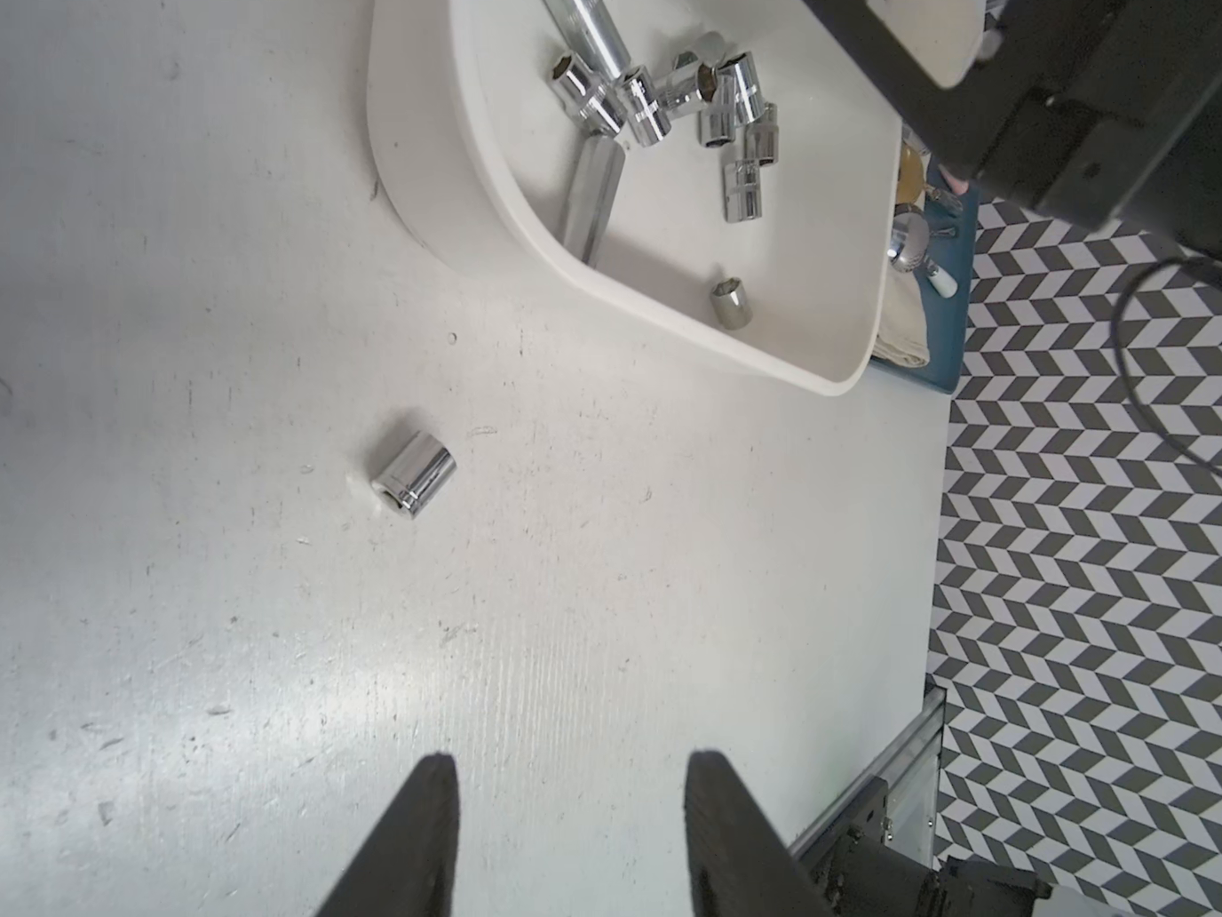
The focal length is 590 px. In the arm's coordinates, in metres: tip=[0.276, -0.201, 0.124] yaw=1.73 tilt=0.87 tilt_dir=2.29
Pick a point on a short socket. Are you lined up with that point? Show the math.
Short socket: pixel (584, 93)
Where the gripper would land if it went straight down: (271, 596)
Offset right in the image ~ 0.118 m
Offset up in the image ~ 0.162 m
Image right, in the arm's axes = (cos(yaw), sin(yaw)) = (cos(1.73), sin(1.73)) = (-0.159, 0.987)
Image up, in the arm's axes = (-sin(yaw), cos(yaw)) = (-0.987, -0.159)
Move = offset right * image right + offset up * image up = 0.118 * (-0.159, 0.987) + 0.162 * (-0.987, -0.159) = (-0.179, 0.091) m
Target = tip + move = (0.276, -0.201) + (-0.179, 0.091) = (0.097, -0.110) m
Length of the move = sqrt((-0.179)**2 + 0.091**2) = 0.201 m
Lined up (within 0.02 m)? 0.201 >= 0.02, so no
